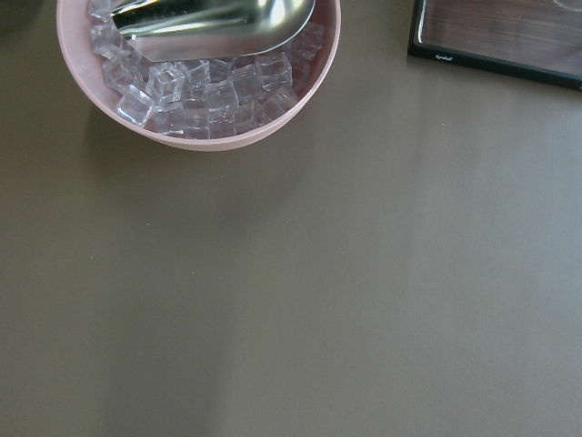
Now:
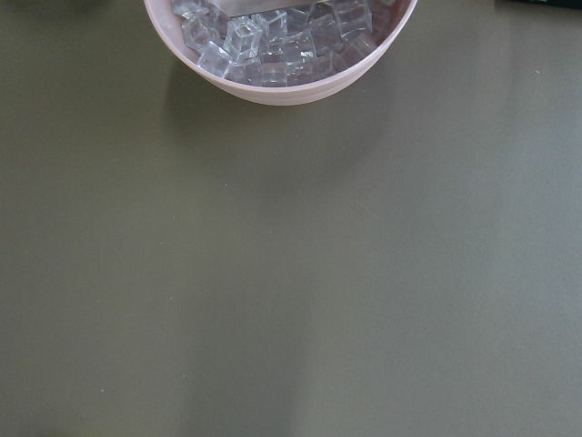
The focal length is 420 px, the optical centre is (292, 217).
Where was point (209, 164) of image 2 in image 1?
[130, 203]
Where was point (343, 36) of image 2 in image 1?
[265, 87]
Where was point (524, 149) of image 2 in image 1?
[431, 195]
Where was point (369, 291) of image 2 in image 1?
[290, 331]
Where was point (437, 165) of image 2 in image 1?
[354, 208]
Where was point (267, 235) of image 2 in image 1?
[190, 276]
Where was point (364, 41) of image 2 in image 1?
[284, 95]
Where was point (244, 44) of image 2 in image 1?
[166, 88]
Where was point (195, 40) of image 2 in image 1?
[117, 81]
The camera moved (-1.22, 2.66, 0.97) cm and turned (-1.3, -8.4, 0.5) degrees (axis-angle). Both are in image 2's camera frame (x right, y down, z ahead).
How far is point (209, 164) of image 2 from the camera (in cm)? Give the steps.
Match in image 1: (130, 203)
Lens distortion: small
With the camera's turn undone = (130, 203) rotated by (1.3, 8.4, -0.5) degrees = (197, 195)
Disparity in y = 195 − 164 = 31 px
Pixels from centre = 195 − 217 = -22 px
Depth = (focal length × move down − pixels from centre × move ahead) / disparity = (420 × 2.66 − (-22) × 0.97) / 31 = (1117.2 − (-21.34)) / 31 = 1138.54 / 31 = 36.7 cm
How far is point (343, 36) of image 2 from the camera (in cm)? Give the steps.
Match in image 1: (265, 87)
Lens distortion: small
With the camera's turn undone = (265, 87) rotated by (1.3, 8.4, -0.5) degrees = (326, 76)
Disparity in y = 76 − 36 = 40 px
Pixels from centre = 76 − 217 = -141 px
Depth = (focal length × move down − pixels from centre × move ahead) / disparity = (420 × 2.66 − (-141) × 0.97) / 40 = (1117.2 − (-136.77)) / 40 = 1253.97 / 40 = 31.3 cm
